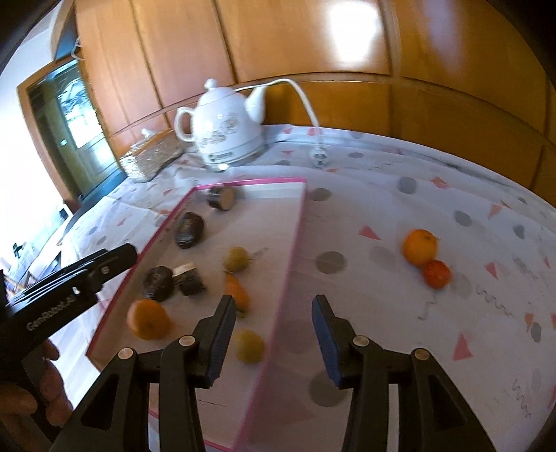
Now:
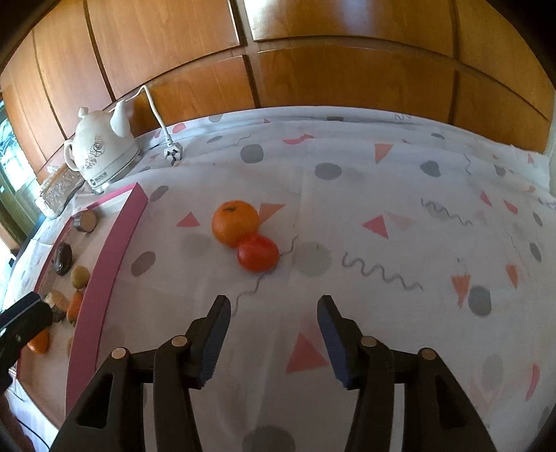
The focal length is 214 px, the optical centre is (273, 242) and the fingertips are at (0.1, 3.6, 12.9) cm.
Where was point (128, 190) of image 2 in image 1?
[295, 182]
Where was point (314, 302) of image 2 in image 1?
[466, 315]
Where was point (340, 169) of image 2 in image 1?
[470, 219]
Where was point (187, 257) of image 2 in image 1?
[379, 266]
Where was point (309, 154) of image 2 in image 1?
[450, 200]
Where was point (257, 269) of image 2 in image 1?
[438, 287]
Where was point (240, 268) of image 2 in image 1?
[424, 283]
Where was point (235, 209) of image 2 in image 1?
[429, 238]
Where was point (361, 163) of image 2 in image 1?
[482, 217]
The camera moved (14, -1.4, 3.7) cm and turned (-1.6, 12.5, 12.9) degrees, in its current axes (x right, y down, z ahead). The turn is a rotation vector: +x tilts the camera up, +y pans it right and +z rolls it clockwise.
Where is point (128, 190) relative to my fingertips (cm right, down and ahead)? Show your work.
Same point in image 1: (295, 182)
Lens distortion: too large to triangulate
Depth ~ 23.7 cm
Right of the camera ~ -19.6 cm
Down from the camera ~ -7.0 cm
From the fingertips = (right, down, depth) - fingertips = (-19.6, -7.0, 23.7) - (0.1, 3.6, 12.9) = (-19.7, -10.6, 10.8) cm
Between the fingers? no
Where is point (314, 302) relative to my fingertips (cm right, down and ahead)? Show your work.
Same point in image 1: (466, 315)
Lens distortion: too large to triangulate
Depth ~ 14.0 cm
Right of the camera ~ 2.8 cm
Down from the camera ~ 4.1 cm
From the fingertips = (right, down, depth) - fingertips = (2.8, 4.1, 14.0) - (0.1, 3.6, 12.9) = (2.7, 0.5, 1.1) cm
Between the fingers? maybe
